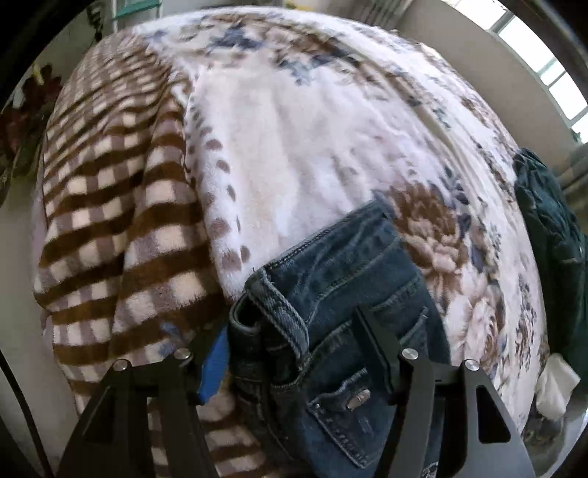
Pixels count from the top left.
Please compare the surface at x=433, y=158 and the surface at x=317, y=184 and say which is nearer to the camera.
the surface at x=317, y=184

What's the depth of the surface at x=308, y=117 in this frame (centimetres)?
22.4cm

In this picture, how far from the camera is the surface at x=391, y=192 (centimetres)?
23.1cm

